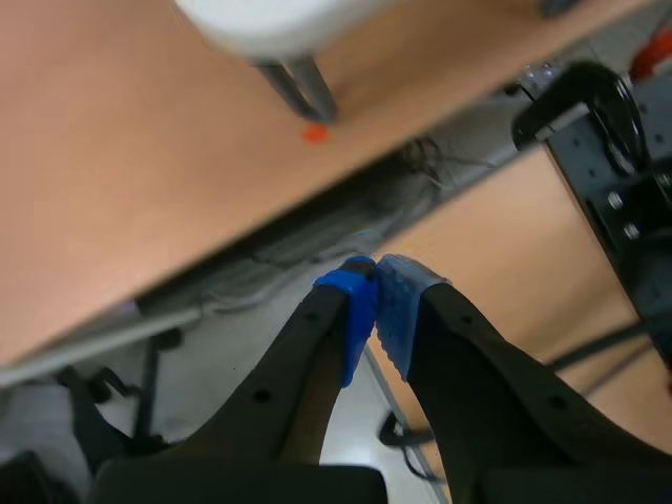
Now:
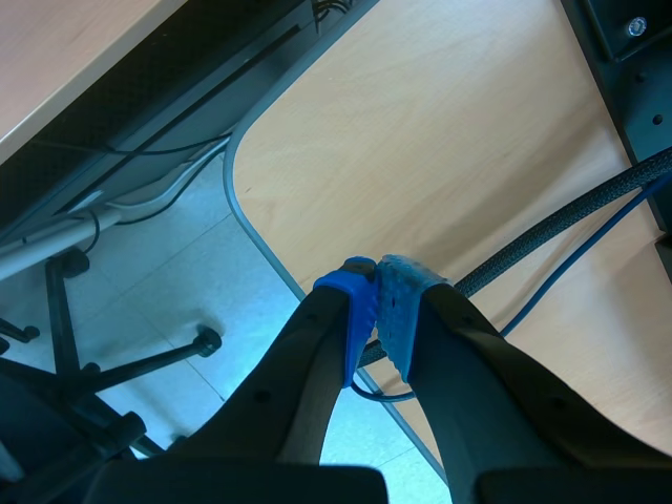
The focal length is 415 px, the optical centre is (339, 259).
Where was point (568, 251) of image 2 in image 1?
[592, 381]
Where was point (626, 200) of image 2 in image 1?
[637, 345]
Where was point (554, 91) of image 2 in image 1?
[578, 264]
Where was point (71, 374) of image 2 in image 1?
[140, 440]
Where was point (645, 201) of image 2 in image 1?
[655, 351]
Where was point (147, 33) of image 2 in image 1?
[312, 195]
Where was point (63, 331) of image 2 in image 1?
[146, 397]
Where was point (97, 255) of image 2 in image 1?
[192, 335]
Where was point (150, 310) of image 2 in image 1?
[221, 393]
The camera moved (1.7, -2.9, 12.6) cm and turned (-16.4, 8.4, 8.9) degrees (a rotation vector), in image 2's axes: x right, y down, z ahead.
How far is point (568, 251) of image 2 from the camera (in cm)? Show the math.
Same point in image 1: (592, 381)
Lens distortion: small
With the camera's turn undone = (592, 381) rotated by (16.4, -8.4, -8.9) degrees = (515, 223)
Shift in x = 515 - 568 = -53 px
Pixels from centre = 515 - 339 = 176 px
Depth = (focal length · move right - pixels from centre · move ahead) / shift = (415 · 1.7 - 176 · 12.6) / (-53) = (705.5 - 2217.6) / (-53) = -1512.1 / (-53) = 28.5 cm
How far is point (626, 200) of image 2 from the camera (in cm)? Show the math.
Same point in image 1: (637, 345)
Lens distortion: small
With the camera's turn undone = (637, 345) rotated by (16.4, -8.4, -8.9) degrees = (552, 185)
Shift in x = 552 - 626 = -74 px
Pixels from centre = 552 - 339 = 213 px
Depth = (focal length · move right - pixels from centre · move ahead) / shift = (415 · 1.7 - 213 · 12.6) / (-74) = (705.5 - 2683.8) / (-74) = -1978.3 / (-74) = 26.7 cm
